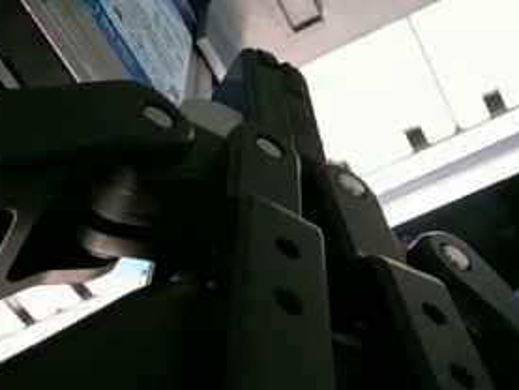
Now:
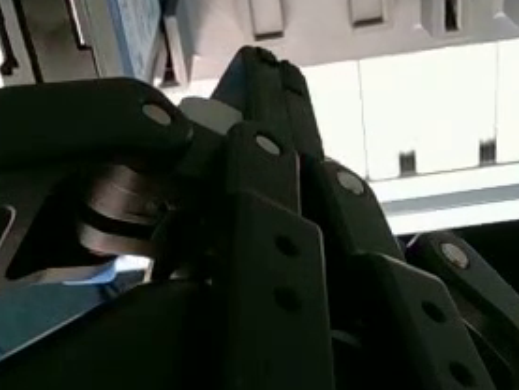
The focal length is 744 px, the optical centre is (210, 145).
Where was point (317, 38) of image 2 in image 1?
[358, 10]
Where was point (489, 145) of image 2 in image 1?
out of view
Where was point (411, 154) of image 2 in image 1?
[495, 93]
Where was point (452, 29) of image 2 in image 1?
out of view
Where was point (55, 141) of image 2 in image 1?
on the gripper
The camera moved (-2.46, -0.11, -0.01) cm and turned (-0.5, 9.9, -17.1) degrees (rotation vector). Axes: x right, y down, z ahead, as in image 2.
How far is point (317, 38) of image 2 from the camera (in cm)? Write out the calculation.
Same point in image 1: (358, 10)
Lens distortion: small
Corrected for the turn = (358, 10) rotated by (0.5, -9.9, 17.1) degrees = (263, 36)
Shift in x = 263 - 317 = -54 px
Pixels from centre = 263 - 210 = 53 px
Depth = (focal length * move right - pixels from centre * move ahead) / shift = (744 * (-2.46) - 53 * (-0.01)) / (-54) = (-1830.24 - (-0.53)) / (-54) = -1829.71 / (-54) = 33.9 cm
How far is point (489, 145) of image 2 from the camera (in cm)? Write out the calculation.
Same point in image 1: out of view, so can't triangulate
Depth by eye: about 36.6 cm
